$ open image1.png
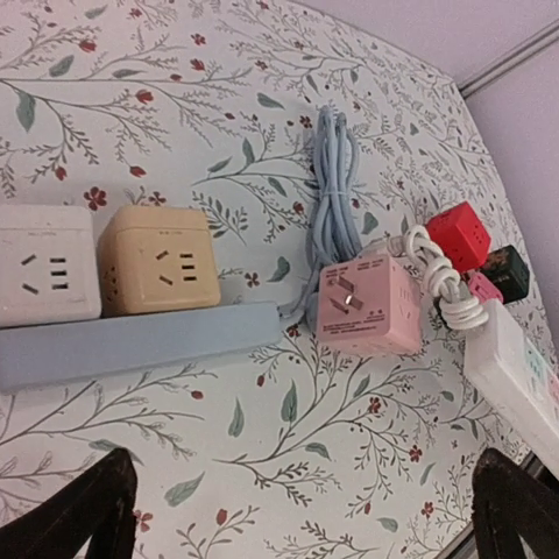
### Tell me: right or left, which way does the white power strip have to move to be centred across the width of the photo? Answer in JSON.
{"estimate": "left"}

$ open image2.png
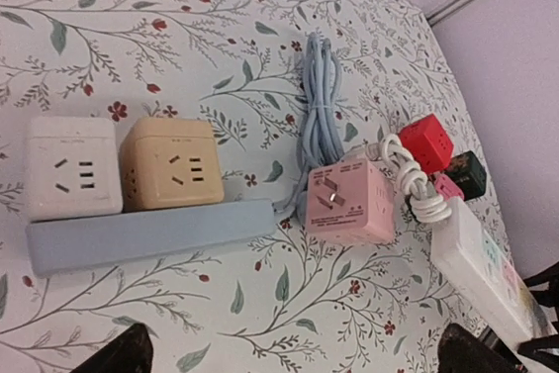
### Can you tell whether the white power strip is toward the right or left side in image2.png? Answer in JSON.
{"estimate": "right"}

